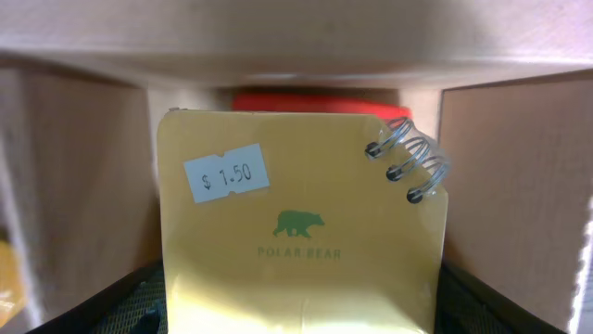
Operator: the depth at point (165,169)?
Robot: 7.9cm
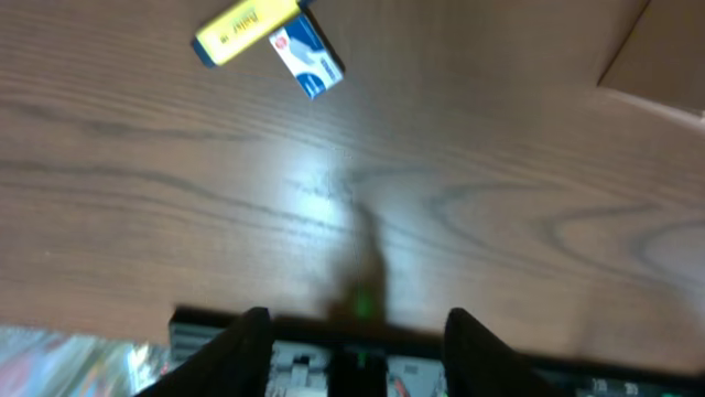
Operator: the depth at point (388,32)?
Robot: 26.9cm
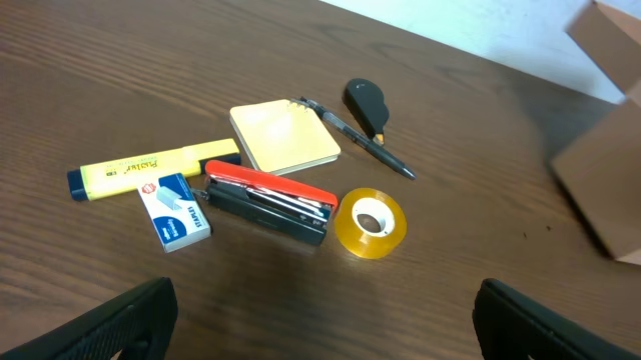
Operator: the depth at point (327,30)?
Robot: 47.9cm
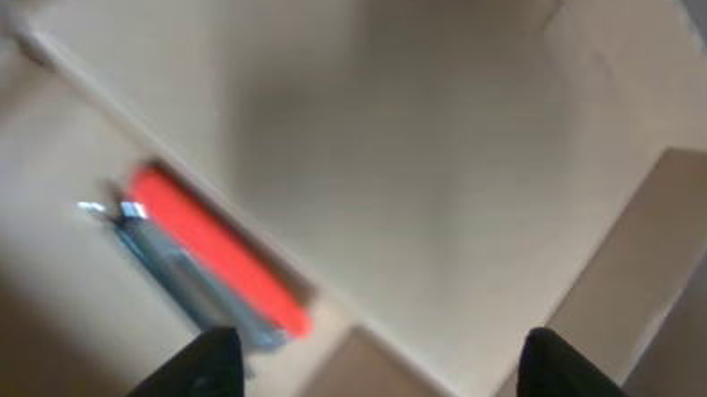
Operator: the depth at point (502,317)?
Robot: 21.2cm
